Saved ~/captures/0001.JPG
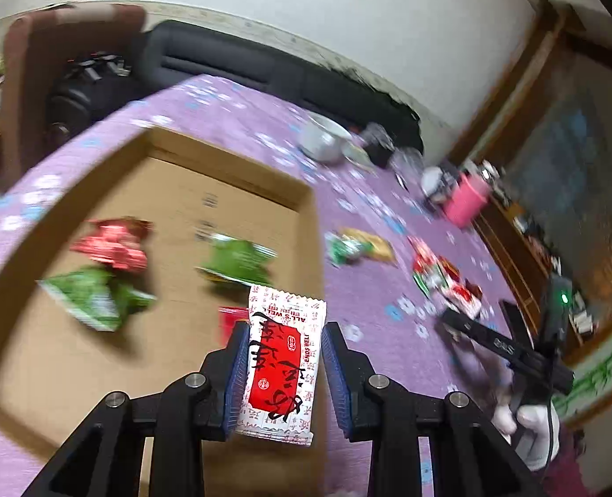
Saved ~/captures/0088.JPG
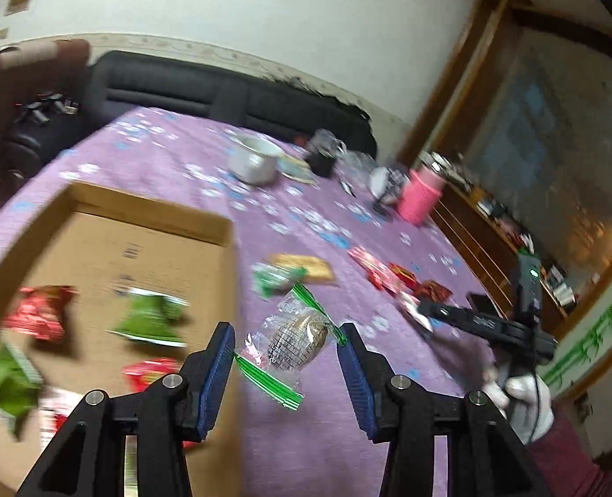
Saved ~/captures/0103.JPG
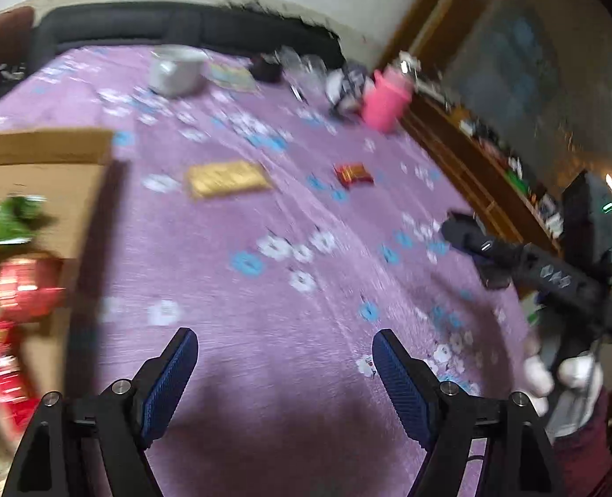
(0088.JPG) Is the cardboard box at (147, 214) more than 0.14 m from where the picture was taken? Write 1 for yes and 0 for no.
1
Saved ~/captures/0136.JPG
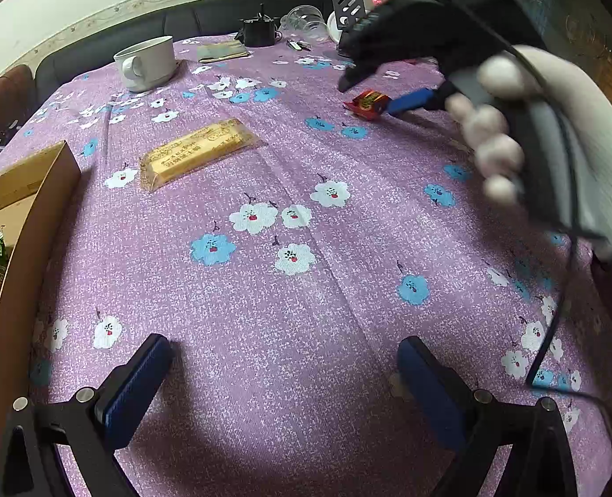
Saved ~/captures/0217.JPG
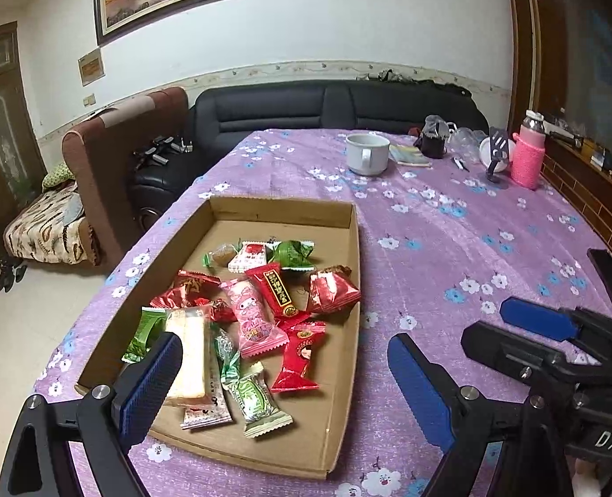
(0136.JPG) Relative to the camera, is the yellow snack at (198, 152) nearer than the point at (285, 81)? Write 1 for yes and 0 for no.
1
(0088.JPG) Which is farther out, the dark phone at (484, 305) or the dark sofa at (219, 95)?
The farther one is the dark sofa.
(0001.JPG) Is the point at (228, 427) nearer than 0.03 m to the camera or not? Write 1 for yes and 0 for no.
0
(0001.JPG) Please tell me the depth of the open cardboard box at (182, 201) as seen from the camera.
Estimated at 0.24 m.
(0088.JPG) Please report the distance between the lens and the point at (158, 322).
It's about 0.16 m away.
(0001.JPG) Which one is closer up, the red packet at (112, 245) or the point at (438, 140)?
The red packet at (112, 245), by the look of it.
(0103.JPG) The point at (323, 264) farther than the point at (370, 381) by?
The point at (323, 264) is 0.05 m farther back.
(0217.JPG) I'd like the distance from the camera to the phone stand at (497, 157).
Around 0.47 m.
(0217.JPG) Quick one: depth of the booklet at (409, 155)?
It's roughly 0.58 m from the lens.
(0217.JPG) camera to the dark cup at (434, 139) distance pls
I'd say 0.57 m.
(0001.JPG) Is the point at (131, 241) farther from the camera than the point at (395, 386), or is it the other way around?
It's the point at (131, 241).
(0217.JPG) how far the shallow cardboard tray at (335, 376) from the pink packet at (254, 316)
That's roughly 0.08 m.
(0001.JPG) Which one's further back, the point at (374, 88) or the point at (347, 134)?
Looks like the point at (374, 88).
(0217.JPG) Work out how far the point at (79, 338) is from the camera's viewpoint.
About 0.20 m from the camera.
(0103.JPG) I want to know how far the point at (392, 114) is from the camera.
Roughly 0.50 m.
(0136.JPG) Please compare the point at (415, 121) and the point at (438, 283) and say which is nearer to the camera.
It's the point at (438, 283).
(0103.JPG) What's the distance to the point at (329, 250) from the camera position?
It's roughly 0.25 m from the lens.
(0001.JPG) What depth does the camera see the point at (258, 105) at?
0.56 m or so.
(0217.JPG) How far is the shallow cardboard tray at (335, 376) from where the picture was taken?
The camera is 0.20 m from the shallow cardboard tray at (335, 376).
